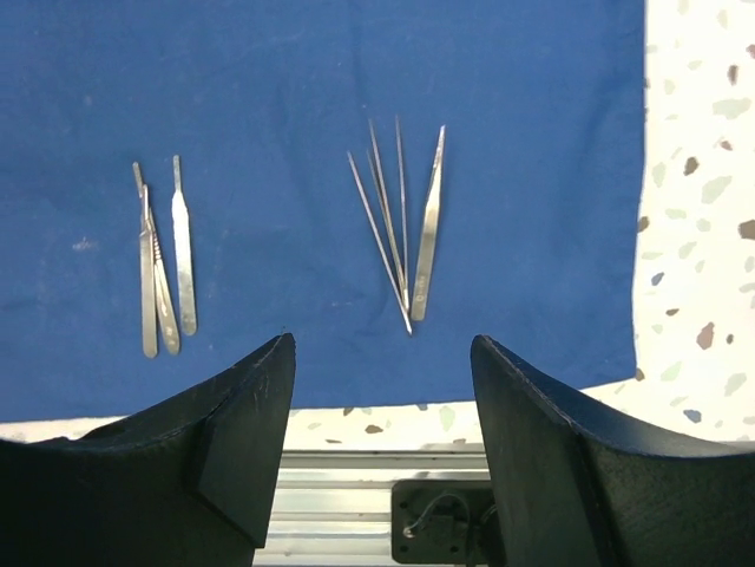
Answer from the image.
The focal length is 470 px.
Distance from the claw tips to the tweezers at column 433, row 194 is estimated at 184 mm.
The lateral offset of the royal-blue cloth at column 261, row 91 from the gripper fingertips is 81 mm left.
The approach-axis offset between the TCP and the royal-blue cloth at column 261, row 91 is 209 mm.
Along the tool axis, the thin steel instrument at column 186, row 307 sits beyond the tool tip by 121 mm.
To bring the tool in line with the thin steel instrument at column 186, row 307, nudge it left.
